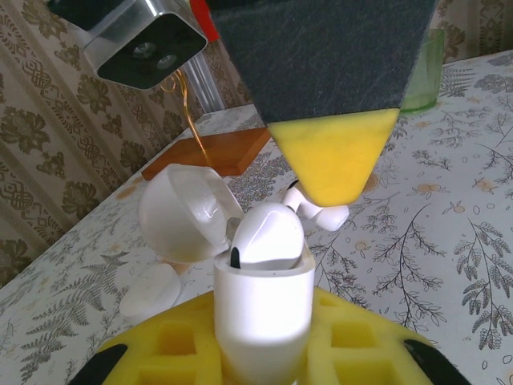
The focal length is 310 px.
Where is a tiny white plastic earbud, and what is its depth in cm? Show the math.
Location: (268, 242)
Edges: (234, 234), (303, 237)
Size in the image = sqrt((303 - 234)**2 + (237 - 234)**2) = 69 px
Real size ~ 1.5 cm
Depth = focal length * real size / size in the image = 310 * 1.5 / 69 = 6.7 cm
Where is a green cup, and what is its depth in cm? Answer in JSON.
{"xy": [421, 96], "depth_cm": 41.5}
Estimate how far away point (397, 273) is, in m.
0.236
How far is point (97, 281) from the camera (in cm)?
36.3
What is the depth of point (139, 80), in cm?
14.3
